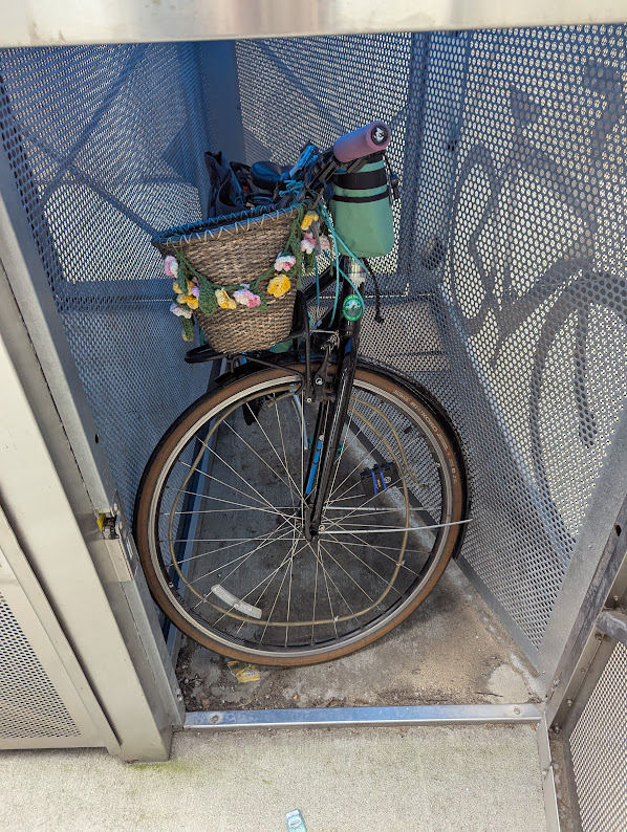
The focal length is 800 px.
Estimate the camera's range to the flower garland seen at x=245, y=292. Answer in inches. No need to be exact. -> That's 52 inches.
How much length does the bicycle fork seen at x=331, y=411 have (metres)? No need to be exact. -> I'd guess 0.55 metres.
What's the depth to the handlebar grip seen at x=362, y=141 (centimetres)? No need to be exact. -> Approximately 123 centimetres.
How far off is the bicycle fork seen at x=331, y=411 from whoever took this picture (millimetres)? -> The camera is 1580 millimetres from the bicycle fork seen at x=331, y=411.
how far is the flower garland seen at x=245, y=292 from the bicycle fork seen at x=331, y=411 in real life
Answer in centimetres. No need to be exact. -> Looks like 36 centimetres.
